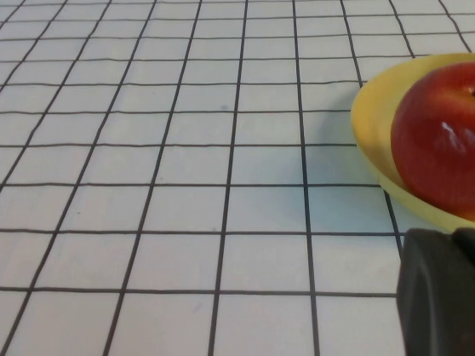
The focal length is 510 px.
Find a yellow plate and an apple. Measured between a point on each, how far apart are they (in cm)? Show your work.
Yellow plate: pixel (378, 100), depth ≈ 36.6 cm
Apple: pixel (455, 132), depth ≈ 24.8 cm
Gap across the image ≈ 3.0 cm
Depth gap = 36.6 - 24.8 = 11.8 cm
Distance = √(gap across the image² + depth gap²) = √(3.0² + 11.8²) = 12.2 cm
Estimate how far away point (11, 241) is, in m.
0.297
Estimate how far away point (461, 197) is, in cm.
25.8
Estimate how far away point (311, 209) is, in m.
0.303
